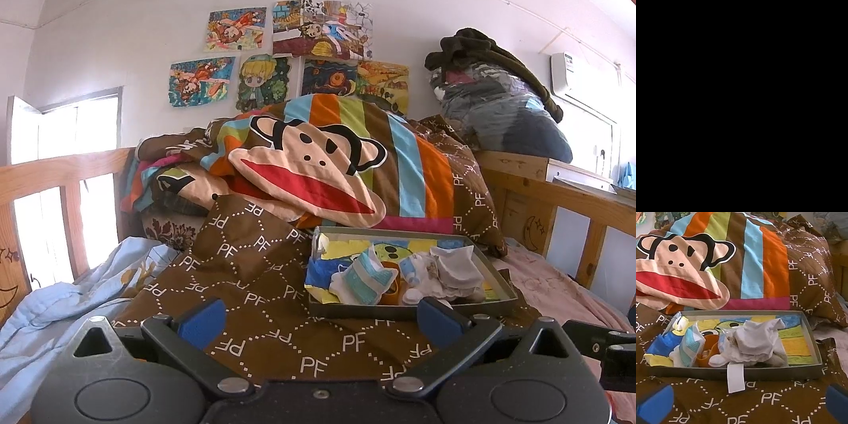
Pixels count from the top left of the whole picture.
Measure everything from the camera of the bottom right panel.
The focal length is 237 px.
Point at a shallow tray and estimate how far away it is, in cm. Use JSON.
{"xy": [807, 333], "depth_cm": 59.1}
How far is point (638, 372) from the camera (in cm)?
46.9
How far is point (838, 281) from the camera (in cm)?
110.6
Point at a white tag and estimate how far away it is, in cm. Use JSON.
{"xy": [735, 380], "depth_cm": 39.2}
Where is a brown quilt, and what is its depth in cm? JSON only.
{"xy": [720, 412], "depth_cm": 36.6}
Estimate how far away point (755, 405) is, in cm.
37.9
